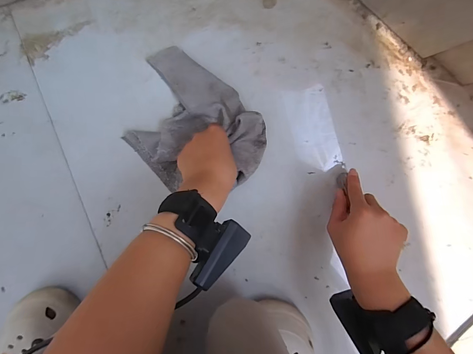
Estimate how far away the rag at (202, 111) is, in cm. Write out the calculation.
Endpoints: (146, 59), (259, 164)
True span ≈ 20.3 cm
Span in the image = √((259 − 146)² + (164 − 59)²) = 154 px
Focal length ≈ 270 px
Distance from the camera = focal length × true span / span in the image = 270 × 20.3 / 154 = 35.6 cm
